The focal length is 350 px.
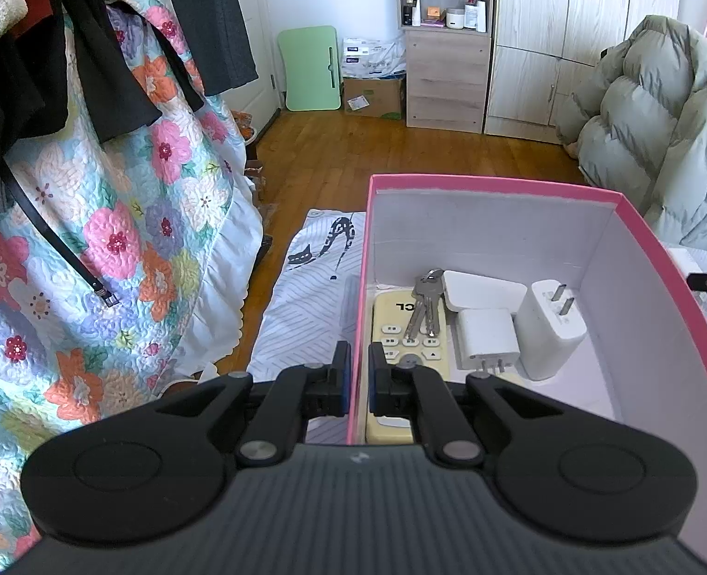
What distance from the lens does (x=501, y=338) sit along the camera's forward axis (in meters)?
0.229

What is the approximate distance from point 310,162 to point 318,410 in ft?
5.640

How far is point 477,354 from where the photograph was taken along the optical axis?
223 millimetres

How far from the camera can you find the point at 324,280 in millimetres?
312

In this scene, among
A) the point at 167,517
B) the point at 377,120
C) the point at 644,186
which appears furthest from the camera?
the point at 377,120

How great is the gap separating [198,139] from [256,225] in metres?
0.339

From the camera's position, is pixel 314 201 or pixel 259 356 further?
pixel 314 201

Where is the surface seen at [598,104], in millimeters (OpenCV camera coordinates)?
(855, -621, 851)

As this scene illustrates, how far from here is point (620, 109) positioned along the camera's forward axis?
642mm

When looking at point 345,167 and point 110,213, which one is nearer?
point 110,213

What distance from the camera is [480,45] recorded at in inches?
54.18

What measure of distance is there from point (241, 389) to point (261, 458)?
0.028m

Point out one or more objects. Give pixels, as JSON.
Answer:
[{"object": "pink box", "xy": [493, 183]}]

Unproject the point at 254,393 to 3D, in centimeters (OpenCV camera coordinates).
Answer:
(-2.7, 2.9, 9.0)

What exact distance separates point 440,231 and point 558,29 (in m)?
1.826

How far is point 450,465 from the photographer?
2.29 inches

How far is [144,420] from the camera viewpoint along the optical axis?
0.064 meters

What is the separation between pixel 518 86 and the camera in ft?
4.871
